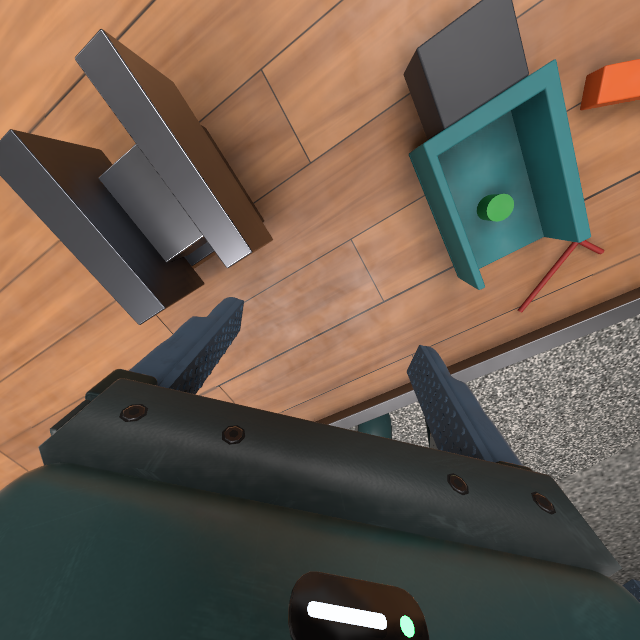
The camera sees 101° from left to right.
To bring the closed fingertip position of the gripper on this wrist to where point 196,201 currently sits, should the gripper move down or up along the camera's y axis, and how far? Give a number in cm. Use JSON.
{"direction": "up", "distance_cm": 12.4}

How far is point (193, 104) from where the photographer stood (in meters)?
0.354

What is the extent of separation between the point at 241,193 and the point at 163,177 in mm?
99

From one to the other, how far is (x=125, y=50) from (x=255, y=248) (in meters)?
0.190

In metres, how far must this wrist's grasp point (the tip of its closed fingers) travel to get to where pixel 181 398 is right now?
0.099

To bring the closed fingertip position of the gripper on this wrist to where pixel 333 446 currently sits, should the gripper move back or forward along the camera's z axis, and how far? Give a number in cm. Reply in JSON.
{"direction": "back", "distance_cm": 9.3}

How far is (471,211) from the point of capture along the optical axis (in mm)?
379

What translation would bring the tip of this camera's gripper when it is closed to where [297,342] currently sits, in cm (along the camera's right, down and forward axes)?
(-4.7, 3.2, 34.1)

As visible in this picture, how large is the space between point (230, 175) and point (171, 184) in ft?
0.311

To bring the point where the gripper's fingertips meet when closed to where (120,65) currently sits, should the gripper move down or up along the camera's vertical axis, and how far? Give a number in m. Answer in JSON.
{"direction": "up", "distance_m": 0.217}

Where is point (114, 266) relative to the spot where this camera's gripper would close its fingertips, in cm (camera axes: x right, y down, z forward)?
(-22.6, -6.7, 13.1)

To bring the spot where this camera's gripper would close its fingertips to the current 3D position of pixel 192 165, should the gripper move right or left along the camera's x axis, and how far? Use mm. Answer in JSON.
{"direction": "left", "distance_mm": 122}

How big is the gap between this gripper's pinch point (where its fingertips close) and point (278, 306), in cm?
32.5

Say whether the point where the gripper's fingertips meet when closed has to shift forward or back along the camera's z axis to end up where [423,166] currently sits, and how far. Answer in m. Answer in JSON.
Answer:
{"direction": "forward", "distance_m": 0.178}

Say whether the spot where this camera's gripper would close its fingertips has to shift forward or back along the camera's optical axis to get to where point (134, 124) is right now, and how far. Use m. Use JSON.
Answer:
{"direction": "forward", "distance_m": 0.078}

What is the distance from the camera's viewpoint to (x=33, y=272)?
0.464 meters

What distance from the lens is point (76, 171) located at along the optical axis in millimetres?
279

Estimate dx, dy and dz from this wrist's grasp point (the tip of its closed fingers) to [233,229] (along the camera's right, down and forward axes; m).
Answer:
(-0.091, -0.100, 0.109)

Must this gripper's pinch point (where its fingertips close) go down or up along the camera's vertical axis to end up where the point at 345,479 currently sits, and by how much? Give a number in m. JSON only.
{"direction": "down", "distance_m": 0.022}

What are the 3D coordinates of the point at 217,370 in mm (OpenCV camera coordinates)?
(-205, 101, 528)
